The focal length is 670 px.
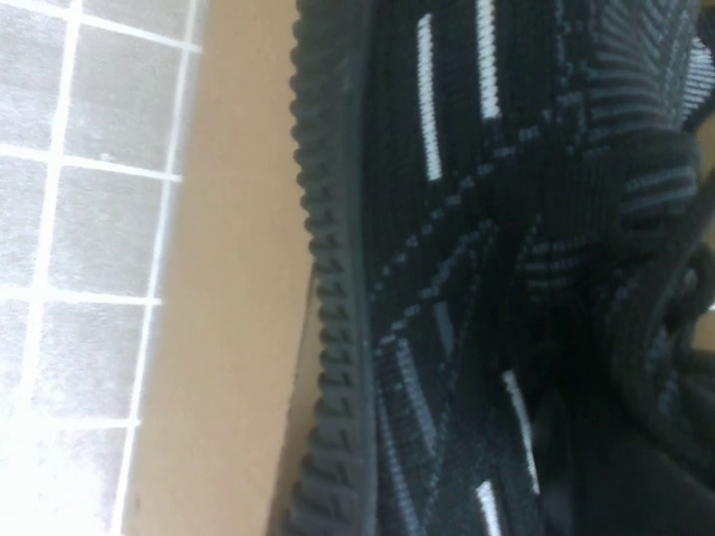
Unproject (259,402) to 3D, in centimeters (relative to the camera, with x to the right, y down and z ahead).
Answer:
(-2.1, 3.1, 16.3)

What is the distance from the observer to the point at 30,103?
230 millimetres

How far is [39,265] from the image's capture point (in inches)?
9.42

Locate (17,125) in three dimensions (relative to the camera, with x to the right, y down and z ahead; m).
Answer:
(-0.112, -0.051, 0.229)

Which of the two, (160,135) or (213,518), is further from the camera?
(160,135)

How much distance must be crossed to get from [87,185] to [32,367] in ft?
0.224

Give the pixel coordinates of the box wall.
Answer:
(229, 280)

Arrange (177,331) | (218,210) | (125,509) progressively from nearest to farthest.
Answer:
(218,210) < (177,331) < (125,509)

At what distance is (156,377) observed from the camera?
0.829 feet

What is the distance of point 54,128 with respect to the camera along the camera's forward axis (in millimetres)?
235

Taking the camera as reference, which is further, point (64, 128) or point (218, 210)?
point (64, 128)

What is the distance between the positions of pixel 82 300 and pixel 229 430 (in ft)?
0.334

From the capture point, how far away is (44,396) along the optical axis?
24.7 cm

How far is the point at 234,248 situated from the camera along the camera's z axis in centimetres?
19.0

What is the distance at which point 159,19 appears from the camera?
24.7 cm

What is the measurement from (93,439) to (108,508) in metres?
0.031

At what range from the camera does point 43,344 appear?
24.4 centimetres

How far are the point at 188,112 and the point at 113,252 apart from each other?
0.060 metres
